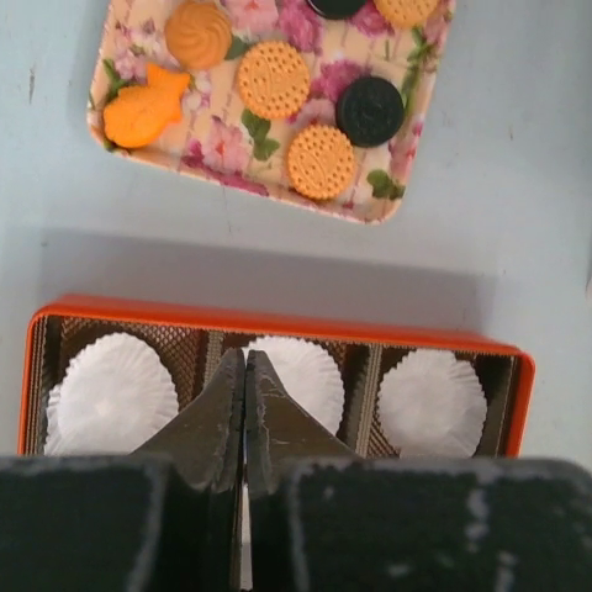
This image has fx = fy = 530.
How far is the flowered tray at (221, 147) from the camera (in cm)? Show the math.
Actual size ≈ 21.4 cm
Edge pixels: (105, 30), (424, 116)
Apparent size = √((424 - 105)² + (116 - 30)²) = 330 px
Distance from the camera = focal length × actual size / apparent size = 530 × 21.4 / 330 = 34.4 cm
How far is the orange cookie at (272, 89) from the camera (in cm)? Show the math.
Actual size ≈ 4.9 cm
Edge pixels: (272, 41), (272, 119)
Apparent size = 119 - 41 = 78 px
Distance from the camera = focal length × actual size / apparent size = 530 × 4.9 / 78 = 33.3 cm
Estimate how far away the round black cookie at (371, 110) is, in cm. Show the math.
Actual size ≈ 4.5 cm
Edge pixels: (347, 135), (395, 87)
Apparent size = √((395 - 347)² + (135 - 87)²) = 68 px
Distance from the camera = focal length × actual size / apparent size = 530 × 4.5 / 68 = 35.1 cm
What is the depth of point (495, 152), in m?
0.38
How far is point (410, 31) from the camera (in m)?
0.36
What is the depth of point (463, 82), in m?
0.37
